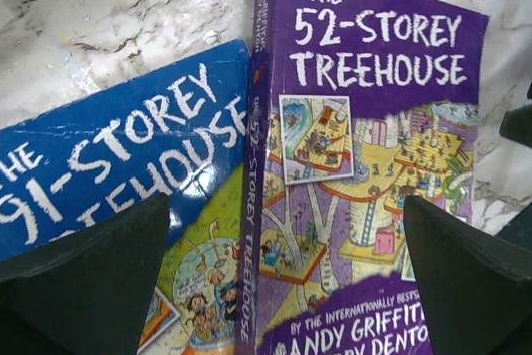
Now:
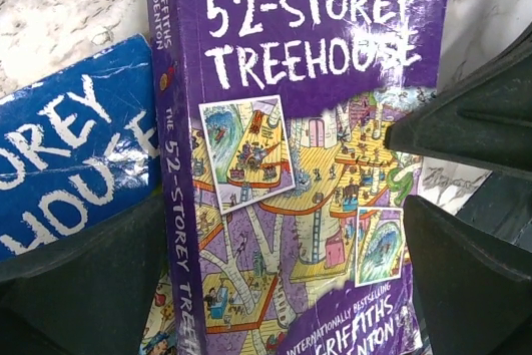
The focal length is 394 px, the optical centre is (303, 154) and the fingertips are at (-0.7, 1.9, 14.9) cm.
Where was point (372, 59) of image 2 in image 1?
[429, 76]
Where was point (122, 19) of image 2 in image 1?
[229, 26]
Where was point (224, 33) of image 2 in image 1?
[307, 42]
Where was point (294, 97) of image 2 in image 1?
[361, 100]
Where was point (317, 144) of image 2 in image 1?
[378, 143]
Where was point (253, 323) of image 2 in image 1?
[299, 279]
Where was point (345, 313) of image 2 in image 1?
[387, 299]
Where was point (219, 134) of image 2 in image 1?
[292, 121]
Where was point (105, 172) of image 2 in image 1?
[208, 142]
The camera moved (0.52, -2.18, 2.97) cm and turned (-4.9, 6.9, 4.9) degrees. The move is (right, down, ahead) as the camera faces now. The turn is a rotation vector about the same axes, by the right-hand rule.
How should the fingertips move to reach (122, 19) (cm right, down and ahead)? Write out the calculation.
Same point in image 1: (229, 26)
Lens distortion: small
Without the rotation = (229, 26) rotated by (4.9, -6.9, -4.9) degrees = (162, -8)
Disparity in x = 162 - 122 = 40 px
Pixels from centre = 162 - 303 = -141 px
Depth = (focal length × move right - pixels from centre × move ahead) / disparity = (394 × 0.52 - (-141) × 2.97) / 40 = (204.88 - (-418.77)) / 40 = 623.65 / 40 = 15.6 cm
Right of the camera = (x - centre x) × depth / focal length = (122 - 303) × 15.6 / 394 = -7.2 cm
Down from the camera = (y - centre y) × depth / focal length = (19 - 154) × 15.6 / 394 = -5.3 cm
From the fingertips = (right, down, depth) - fingertips = (-7.2, -5.3, 15.6) - (-0.7, 1.9, 14.9) = (-6.5, -7.2, 0.7) cm
Between the fingers? no
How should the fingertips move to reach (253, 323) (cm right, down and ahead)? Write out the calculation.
Same point in image 1: (299, 279)
Lens distortion: small
Without the rotation = (299, 279) rotated by (4.9, -6.9, -4.9) degrees = (261, 245)
Disparity in y = 245 - 323 = -78 px
Pixels from centre = 245 - 154 = 91 px
Depth = (focal length × move down - pixels from centre × move ahead) / disparity = (394 × (-2.18) - 91 × 2.97) / (-78) = (-858.92 - 270.27) / (-78) = -1129.19 / (-78) = 14.5 cm
Right of the camera = (x - centre x) × depth / focal length = (253 - 303) × 14.5 / 394 = -1.8 cm
Down from the camera = (y - centre y) × depth / focal length = (323 - 154) × 14.5 / 394 = 6.2 cm
From the fingertips = (right, down, depth) - fingertips = (-1.8, 6.2, 14.5) - (-0.7, 1.9, 14.9) = (-1.1, 4.3, -0.4) cm
Between the fingers? no
